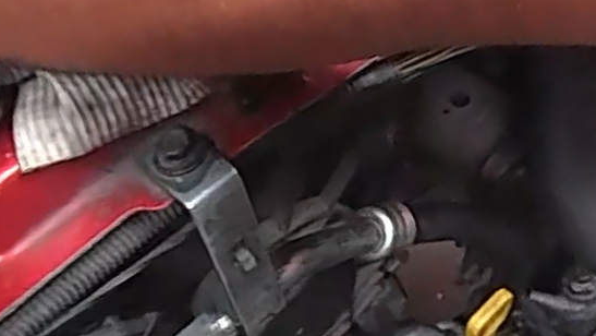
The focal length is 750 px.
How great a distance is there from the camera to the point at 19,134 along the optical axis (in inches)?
8.74

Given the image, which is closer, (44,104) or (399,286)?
(44,104)

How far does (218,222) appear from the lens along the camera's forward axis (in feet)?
0.780

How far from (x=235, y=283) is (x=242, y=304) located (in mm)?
16

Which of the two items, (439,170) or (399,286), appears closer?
(439,170)

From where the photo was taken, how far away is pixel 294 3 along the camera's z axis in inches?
6.24

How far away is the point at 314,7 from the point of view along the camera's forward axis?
0.157m

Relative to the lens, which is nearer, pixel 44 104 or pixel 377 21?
pixel 377 21

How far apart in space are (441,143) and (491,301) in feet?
1.250

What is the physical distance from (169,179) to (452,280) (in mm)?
705

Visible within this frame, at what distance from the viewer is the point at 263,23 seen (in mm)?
166

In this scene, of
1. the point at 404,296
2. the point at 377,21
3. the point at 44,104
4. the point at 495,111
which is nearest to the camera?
the point at 377,21

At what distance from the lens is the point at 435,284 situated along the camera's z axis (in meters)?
0.903

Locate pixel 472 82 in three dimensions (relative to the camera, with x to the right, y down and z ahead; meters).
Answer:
(0.172, -0.084, 0.759)

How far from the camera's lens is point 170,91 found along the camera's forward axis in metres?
0.243

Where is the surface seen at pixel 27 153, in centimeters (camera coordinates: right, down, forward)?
(-8.1, -0.4, 22.0)

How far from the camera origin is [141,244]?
25.9 cm

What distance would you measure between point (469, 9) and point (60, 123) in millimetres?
130

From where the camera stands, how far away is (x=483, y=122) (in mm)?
755

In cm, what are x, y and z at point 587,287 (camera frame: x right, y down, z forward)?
(21.5, 8.9, 56.6)

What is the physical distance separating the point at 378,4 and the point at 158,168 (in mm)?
111

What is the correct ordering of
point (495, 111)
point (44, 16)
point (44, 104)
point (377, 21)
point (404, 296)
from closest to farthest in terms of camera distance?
point (377, 21) → point (44, 16) → point (44, 104) → point (495, 111) → point (404, 296)
